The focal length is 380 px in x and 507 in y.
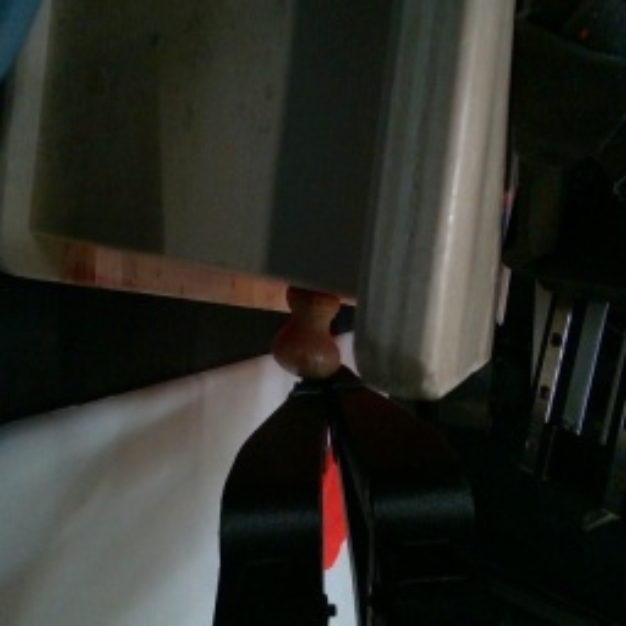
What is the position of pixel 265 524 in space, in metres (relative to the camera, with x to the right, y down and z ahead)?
(-0.009, 0.028, 0.070)

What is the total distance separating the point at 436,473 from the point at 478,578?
1.5 centimetres

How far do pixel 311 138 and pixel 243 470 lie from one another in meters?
0.054

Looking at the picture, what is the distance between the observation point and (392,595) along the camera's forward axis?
0.226 feet

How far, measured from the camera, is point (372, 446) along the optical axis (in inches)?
3.32

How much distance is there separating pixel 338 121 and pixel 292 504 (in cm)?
5.9

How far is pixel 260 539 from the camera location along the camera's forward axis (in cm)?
7.0

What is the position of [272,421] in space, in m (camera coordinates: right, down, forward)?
(-0.011, 0.020, 0.096)

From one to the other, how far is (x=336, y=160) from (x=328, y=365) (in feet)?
0.167

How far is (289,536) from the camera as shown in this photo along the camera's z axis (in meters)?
0.070

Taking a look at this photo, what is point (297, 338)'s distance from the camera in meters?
0.116

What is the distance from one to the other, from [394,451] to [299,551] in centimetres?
2.5

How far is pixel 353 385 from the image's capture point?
115 mm

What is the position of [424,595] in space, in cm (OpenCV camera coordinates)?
(1.9, 3.6, 6.6)

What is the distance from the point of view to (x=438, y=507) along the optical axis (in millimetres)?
72

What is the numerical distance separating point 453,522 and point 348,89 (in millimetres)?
68

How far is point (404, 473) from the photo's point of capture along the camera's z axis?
75 millimetres

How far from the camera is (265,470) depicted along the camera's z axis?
0.254ft
